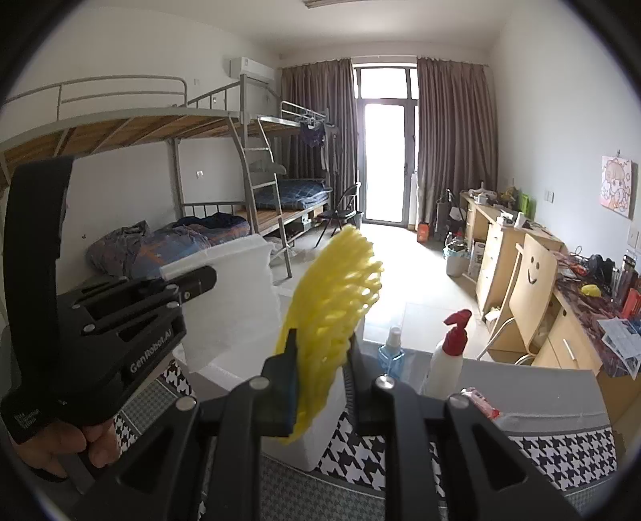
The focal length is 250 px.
Prompt: What's the z-distance of the spot at pixel <386, 75> from the camera? Use metres. Just the number.
Response: 2.71

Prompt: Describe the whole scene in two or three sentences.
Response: A gripper holds a bumpy yellow object above a table with a black-and-white patterned covering in a bright room. Metal bunk beds with bedding stand along the left wall, and wooden desks with assorted items line the right wall. At the far end, brown curtains hang on both sides of a tall glass door.

Prompt: how about the spot at pixel <478, 222>, is it farther than 4 m from the camera
Response: No

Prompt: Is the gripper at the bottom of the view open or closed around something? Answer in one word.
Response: Closed

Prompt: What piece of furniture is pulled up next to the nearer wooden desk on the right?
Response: A light wooden chair is next to the desk.

Prompt: Estimate the distance from the camera to the blue bottle at <390, 352>. Use metres. Just the number.
Response: 0.32

Prompt: Estimate how far from the lens the red-capped spray bottle at <450, 356> is. Use metres. Just the number.
Response: 0.24

